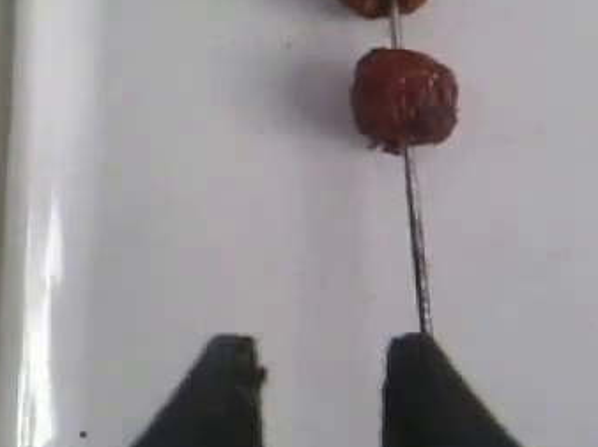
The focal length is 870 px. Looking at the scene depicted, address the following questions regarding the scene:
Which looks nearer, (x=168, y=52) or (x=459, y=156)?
(x=459, y=156)

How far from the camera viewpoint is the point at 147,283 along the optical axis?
22.1 cm

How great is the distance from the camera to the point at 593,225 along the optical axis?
0.19m

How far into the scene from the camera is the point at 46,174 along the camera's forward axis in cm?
22.5

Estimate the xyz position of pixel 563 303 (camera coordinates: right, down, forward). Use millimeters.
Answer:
(58, 17, 193)

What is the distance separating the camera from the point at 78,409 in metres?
0.23

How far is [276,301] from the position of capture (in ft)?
0.69

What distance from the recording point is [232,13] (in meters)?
0.21

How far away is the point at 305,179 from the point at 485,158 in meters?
0.04

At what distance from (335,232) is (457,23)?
0.186 feet

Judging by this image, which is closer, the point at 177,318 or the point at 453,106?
the point at 453,106

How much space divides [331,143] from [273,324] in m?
0.04

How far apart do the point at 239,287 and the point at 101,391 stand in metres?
0.04

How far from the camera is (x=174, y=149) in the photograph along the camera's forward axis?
219mm

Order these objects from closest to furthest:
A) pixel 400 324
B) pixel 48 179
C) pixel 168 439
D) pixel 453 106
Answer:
1. pixel 168 439
2. pixel 453 106
3. pixel 400 324
4. pixel 48 179

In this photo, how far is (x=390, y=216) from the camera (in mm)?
204

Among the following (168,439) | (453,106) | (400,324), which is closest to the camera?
(168,439)

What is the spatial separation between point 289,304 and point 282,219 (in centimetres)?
2.0

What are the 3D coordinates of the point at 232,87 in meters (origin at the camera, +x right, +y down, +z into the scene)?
(-0.017, -0.034, 0.215)

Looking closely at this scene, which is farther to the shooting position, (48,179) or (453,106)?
(48,179)

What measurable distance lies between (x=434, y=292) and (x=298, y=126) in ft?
0.17

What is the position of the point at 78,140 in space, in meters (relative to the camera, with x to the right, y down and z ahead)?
(-0.057, -0.022, 0.226)

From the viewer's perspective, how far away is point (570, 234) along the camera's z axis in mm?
192
